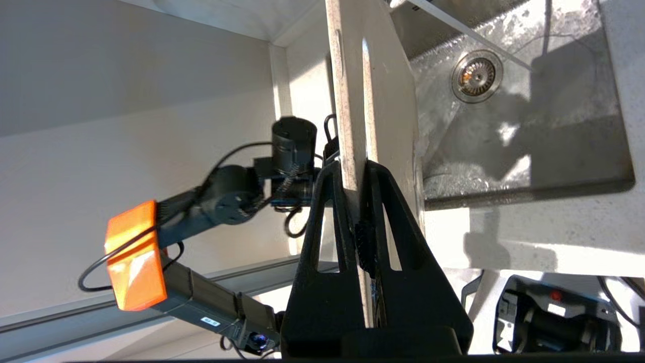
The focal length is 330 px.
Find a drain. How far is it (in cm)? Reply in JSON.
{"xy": [477, 71], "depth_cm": 74.5}
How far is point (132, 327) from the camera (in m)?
0.609
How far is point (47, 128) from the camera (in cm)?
56.9
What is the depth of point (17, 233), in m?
0.535
